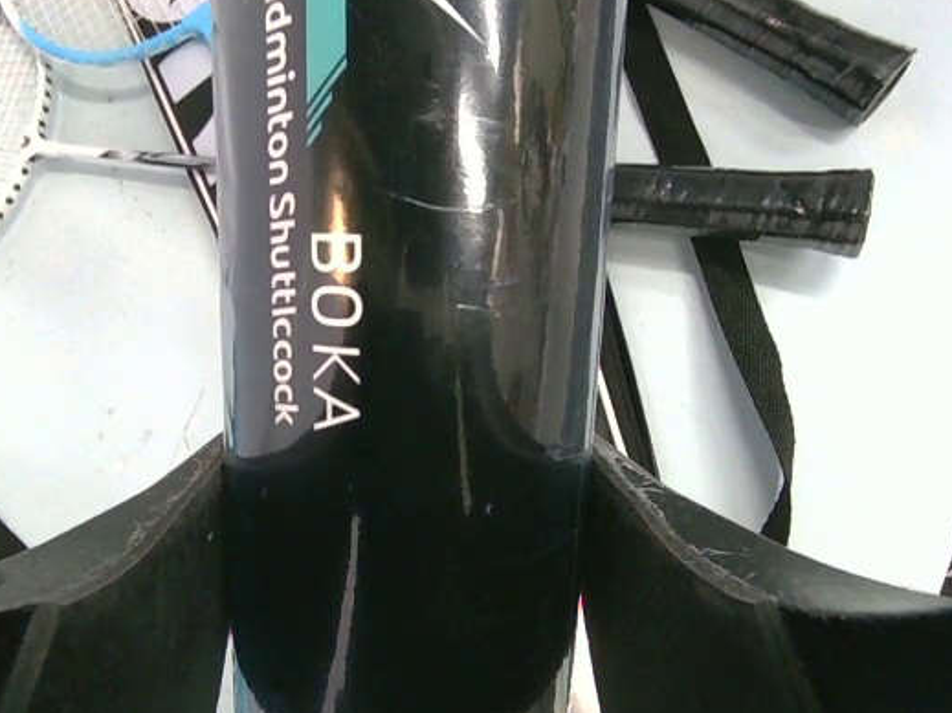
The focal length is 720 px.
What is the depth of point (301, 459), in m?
0.102
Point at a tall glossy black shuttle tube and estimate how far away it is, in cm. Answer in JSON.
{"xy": [419, 66], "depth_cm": 8.8}
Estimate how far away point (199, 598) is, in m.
0.104
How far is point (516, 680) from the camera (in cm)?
11.0
